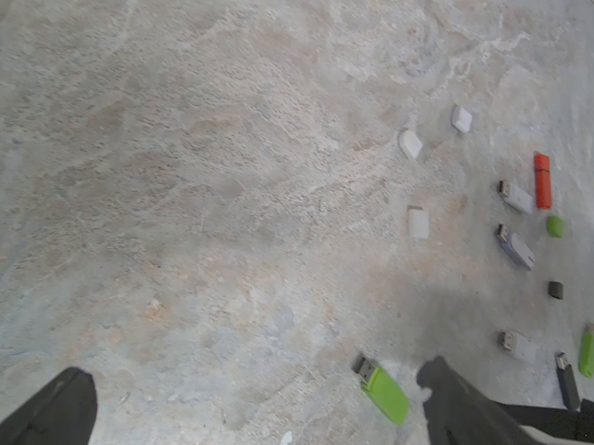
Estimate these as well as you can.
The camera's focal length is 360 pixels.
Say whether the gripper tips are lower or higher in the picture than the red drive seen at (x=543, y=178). lower
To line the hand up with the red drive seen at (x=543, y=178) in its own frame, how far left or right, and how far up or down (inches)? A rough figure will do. 12 inches to the right, then 3 inches down
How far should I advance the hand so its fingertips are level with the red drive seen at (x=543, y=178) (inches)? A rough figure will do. 11 inches
